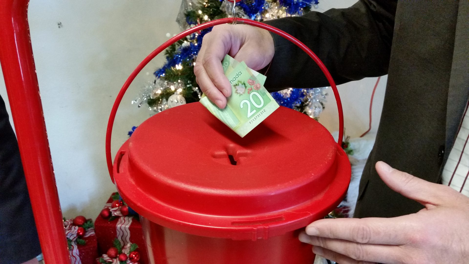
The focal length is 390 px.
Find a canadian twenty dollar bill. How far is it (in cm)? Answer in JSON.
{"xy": [243, 98], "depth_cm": 51.3}
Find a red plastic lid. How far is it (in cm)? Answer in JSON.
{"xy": [224, 189], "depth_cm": 41.3}
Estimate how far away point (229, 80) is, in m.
0.52
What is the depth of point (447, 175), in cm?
55.0
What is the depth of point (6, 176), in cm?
64.8
